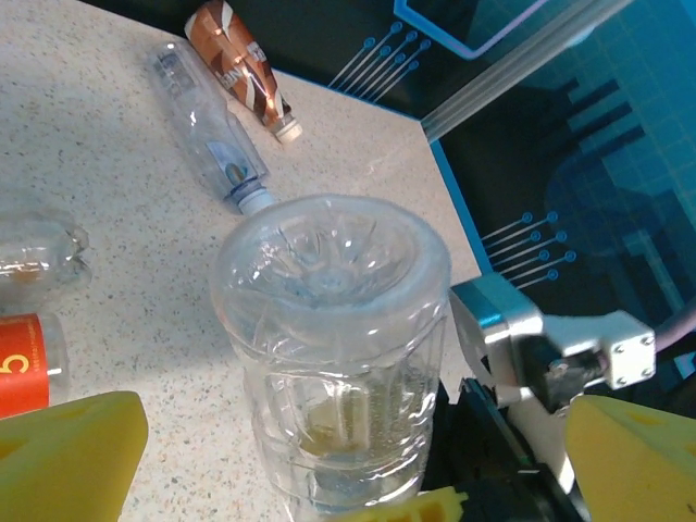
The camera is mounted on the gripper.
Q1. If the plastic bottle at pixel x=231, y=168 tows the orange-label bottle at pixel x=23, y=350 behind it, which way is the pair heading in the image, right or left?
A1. right

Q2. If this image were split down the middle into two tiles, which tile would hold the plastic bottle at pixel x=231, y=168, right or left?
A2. left

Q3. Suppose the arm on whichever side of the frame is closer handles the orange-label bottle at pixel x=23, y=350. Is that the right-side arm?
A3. no

